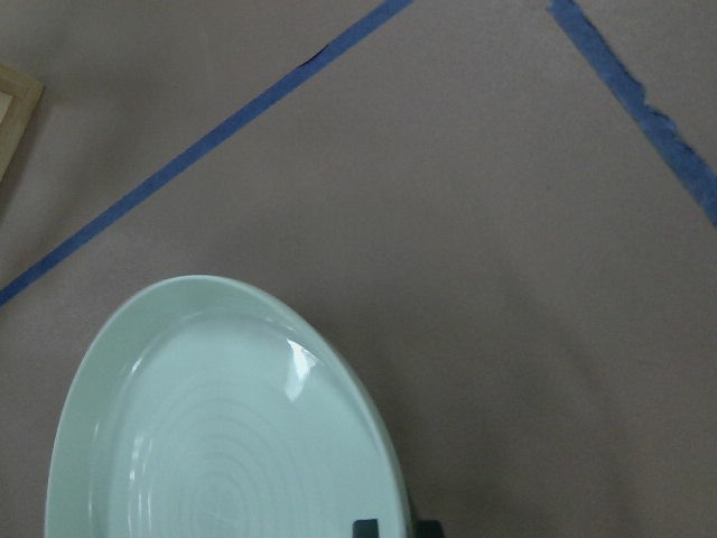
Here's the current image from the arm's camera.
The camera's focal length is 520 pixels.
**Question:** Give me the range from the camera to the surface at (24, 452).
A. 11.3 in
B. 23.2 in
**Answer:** A. 11.3 in

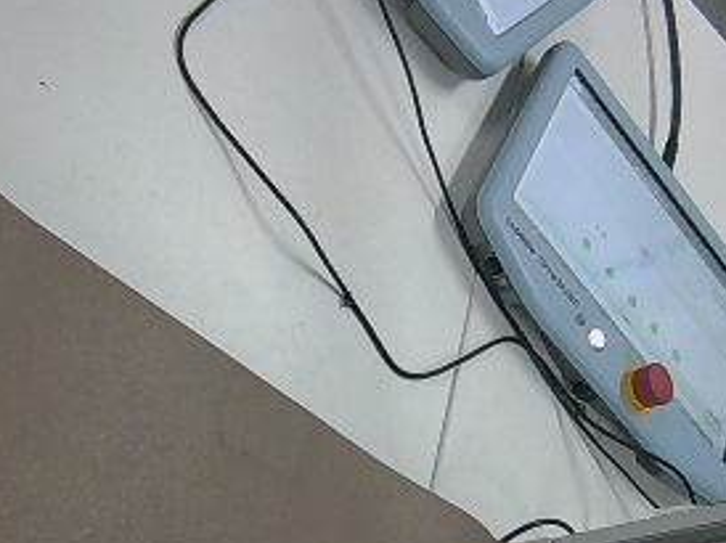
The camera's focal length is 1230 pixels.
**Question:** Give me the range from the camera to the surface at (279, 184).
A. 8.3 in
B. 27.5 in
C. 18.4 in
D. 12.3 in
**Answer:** B. 27.5 in

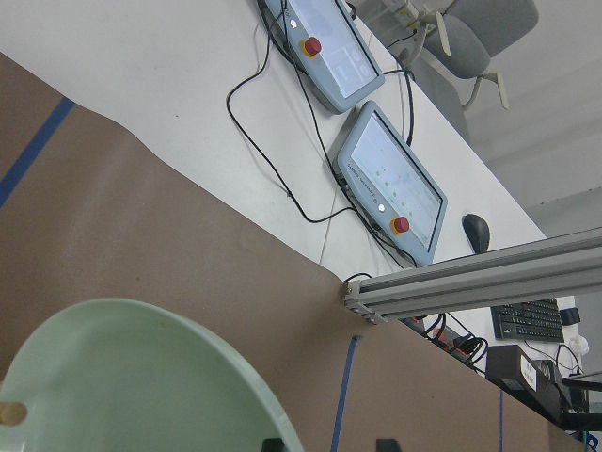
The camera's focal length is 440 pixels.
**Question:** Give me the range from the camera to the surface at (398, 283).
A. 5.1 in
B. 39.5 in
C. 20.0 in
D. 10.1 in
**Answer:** C. 20.0 in

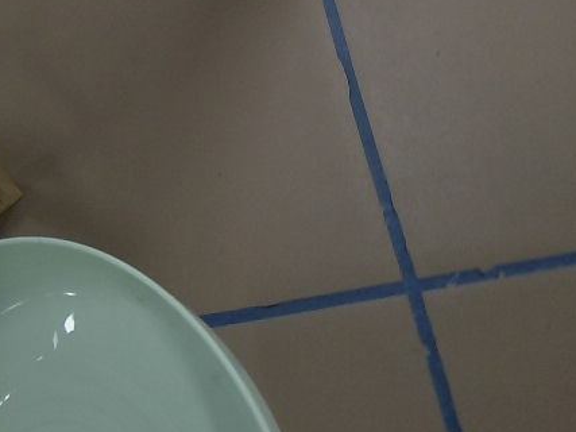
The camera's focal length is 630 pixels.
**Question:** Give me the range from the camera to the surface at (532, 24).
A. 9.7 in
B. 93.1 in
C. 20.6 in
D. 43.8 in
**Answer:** C. 20.6 in

